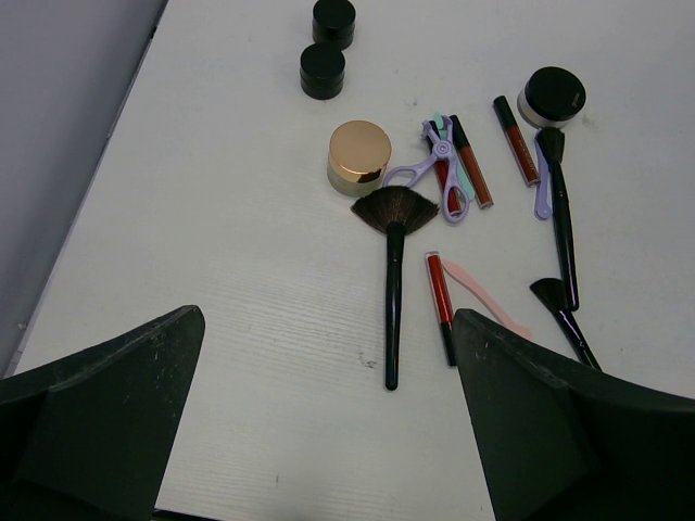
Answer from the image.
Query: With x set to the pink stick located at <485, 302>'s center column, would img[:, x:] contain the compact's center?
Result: no
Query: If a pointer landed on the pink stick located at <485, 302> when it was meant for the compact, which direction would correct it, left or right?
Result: left
